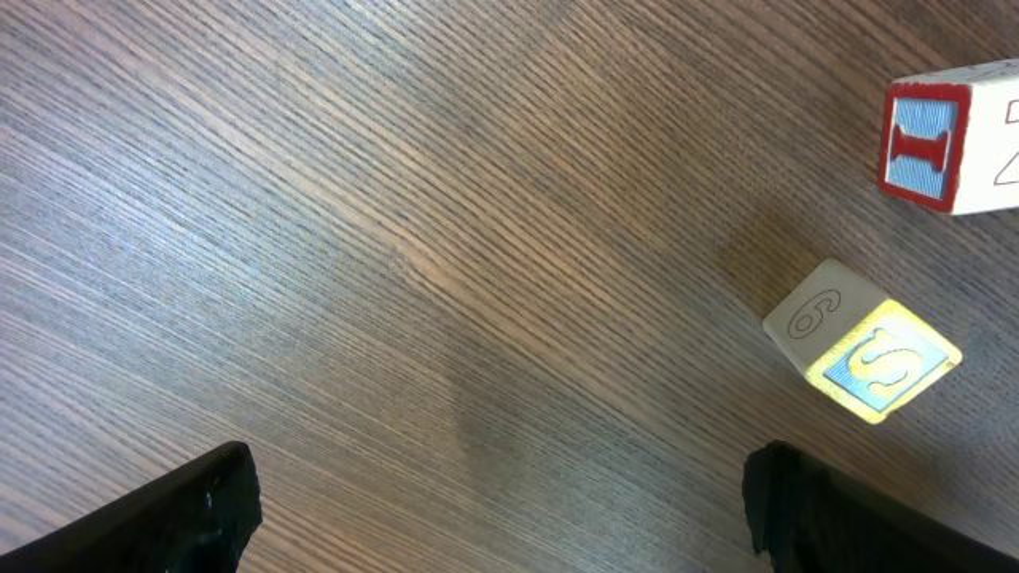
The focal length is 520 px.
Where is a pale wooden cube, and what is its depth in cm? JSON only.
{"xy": [865, 350], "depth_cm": 13.5}
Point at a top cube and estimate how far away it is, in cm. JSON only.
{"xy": [949, 137], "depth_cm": 11.7}
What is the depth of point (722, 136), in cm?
14.6
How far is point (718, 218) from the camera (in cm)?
15.5
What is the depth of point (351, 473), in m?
0.21
